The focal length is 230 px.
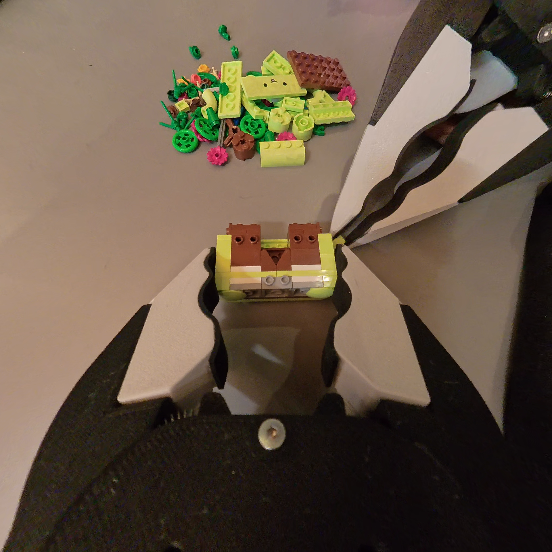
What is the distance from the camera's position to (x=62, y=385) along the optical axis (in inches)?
5.26

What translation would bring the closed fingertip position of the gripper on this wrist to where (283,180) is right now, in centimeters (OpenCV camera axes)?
(0.6, -5.6, 1.8)

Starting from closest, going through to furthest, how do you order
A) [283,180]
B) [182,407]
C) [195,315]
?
[182,407], [195,315], [283,180]

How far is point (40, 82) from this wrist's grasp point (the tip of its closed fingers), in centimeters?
23.3

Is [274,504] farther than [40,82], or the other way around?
[40,82]

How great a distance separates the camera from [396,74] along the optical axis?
0.338 feet

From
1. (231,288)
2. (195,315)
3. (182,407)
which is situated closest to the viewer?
(182,407)

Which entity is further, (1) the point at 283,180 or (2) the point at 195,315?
(1) the point at 283,180

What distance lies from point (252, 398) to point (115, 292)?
0.108 metres

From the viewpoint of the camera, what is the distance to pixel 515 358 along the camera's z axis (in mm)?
143

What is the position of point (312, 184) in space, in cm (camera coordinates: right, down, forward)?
(2.7, -6.7, 17.1)

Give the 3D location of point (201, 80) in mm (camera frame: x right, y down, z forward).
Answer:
(-59, -155, 184)

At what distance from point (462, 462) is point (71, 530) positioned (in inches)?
2.92

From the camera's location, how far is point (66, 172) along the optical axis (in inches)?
6.51

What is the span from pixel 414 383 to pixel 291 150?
15.9 cm

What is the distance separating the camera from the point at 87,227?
156mm

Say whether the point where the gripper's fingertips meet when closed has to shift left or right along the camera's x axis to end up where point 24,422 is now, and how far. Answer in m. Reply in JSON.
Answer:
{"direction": "left", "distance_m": 0.140}

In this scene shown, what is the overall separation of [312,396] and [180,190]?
16.3 centimetres

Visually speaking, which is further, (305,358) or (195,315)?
(305,358)

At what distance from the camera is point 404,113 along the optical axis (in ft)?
0.356

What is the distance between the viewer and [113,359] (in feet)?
0.230

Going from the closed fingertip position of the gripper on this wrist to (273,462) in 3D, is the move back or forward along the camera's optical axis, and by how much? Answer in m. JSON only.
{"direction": "back", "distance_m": 0.107}

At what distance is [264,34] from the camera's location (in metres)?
0.203

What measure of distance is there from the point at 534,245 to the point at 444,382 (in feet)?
0.557

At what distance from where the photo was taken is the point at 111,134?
0.571 ft

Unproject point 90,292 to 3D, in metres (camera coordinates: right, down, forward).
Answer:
(-0.117, 0.010, 0.147)

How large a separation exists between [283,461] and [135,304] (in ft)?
0.445
